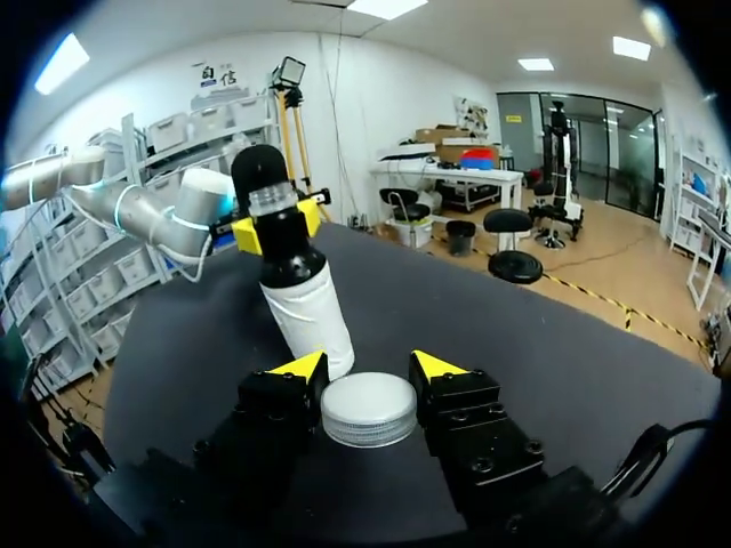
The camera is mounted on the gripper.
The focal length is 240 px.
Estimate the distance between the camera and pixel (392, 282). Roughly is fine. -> 0.4 m from the camera.
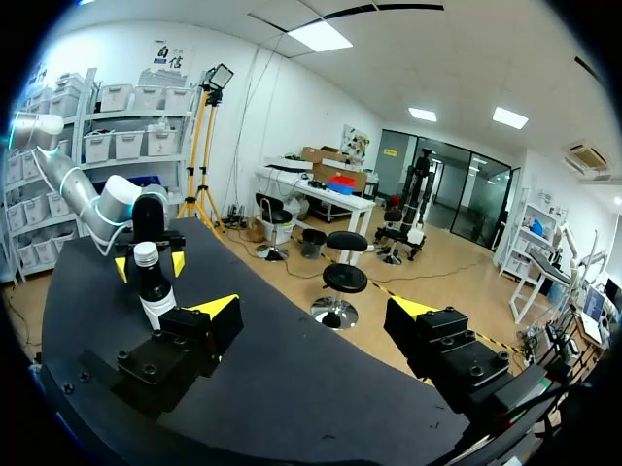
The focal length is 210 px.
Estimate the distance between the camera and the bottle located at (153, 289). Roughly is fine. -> 0.2 m from the camera.
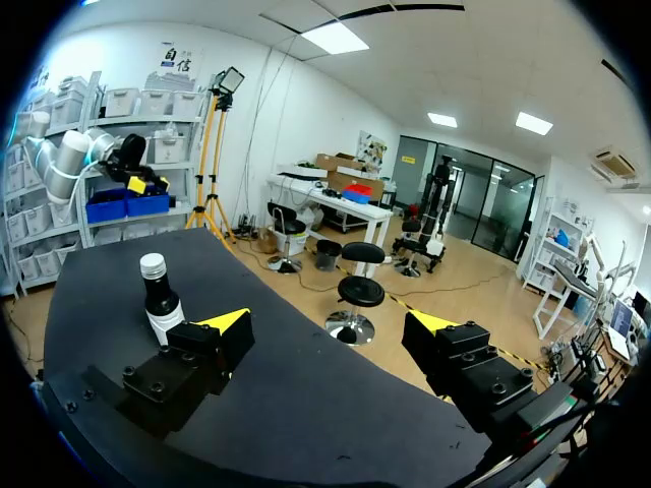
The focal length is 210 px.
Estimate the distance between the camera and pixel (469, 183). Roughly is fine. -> 4.2 m from the camera.
